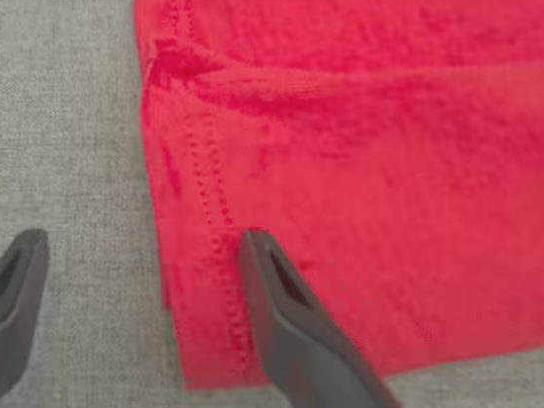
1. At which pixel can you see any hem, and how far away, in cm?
(205, 272), 11.7 cm
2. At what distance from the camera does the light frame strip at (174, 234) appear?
not in view
